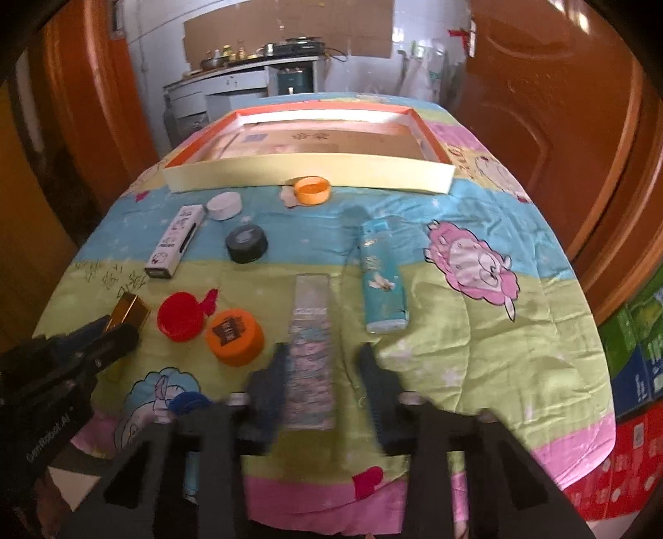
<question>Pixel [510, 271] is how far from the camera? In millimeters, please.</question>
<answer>159 mm.</answer>
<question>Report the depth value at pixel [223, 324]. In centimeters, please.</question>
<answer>12.8 cm.</answer>
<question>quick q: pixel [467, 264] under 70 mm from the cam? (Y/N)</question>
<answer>N.</answer>
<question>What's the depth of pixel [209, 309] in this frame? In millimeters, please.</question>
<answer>149 mm.</answer>
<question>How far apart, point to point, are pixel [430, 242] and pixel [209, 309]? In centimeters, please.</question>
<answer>16.0 cm.</answer>
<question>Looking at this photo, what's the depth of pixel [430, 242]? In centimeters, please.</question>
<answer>17.7 cm.</answer>
